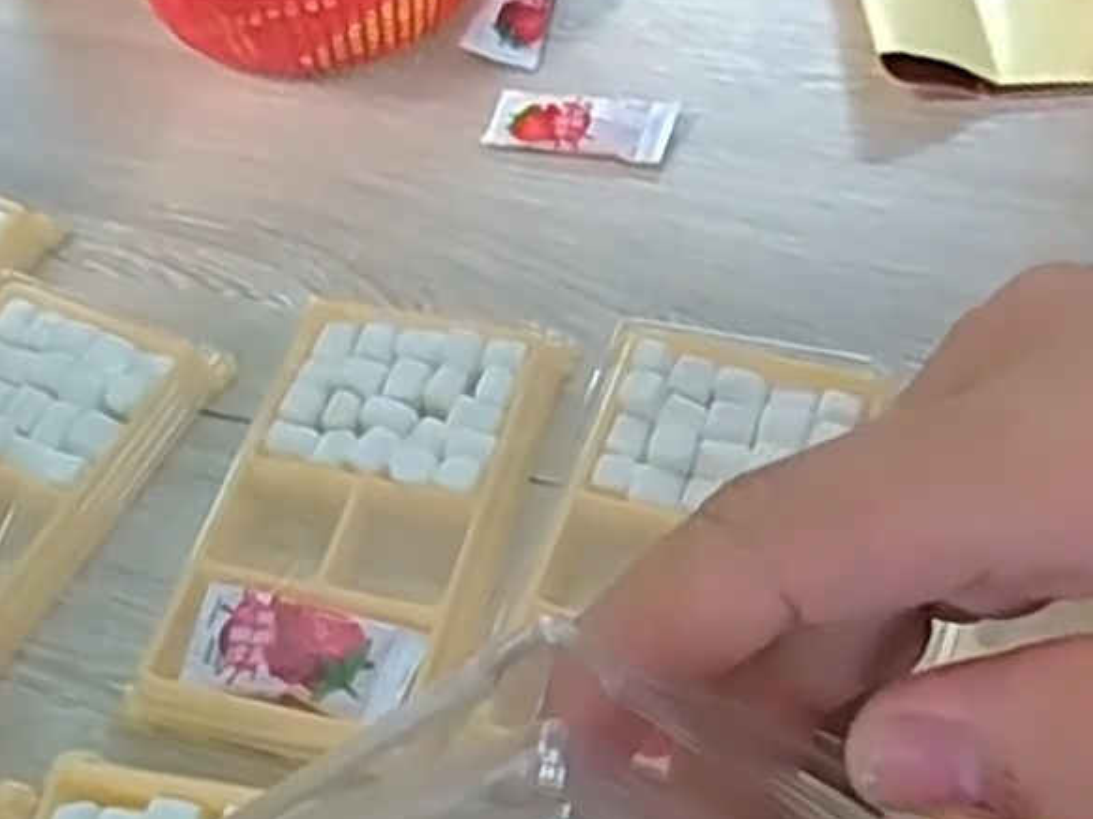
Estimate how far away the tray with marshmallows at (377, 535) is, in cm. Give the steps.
Edges: (467, 323), (269, 759)
Physical size ~ 12.3 cm
Size in the image = sqrt((467 - 269)**2 + (759 - 323)**2) = 479 px
Focal length ~ 1350 px
Distance = focal length * physical size / size in the image = 1350 * 12.3 / 479 = 34.7 cm
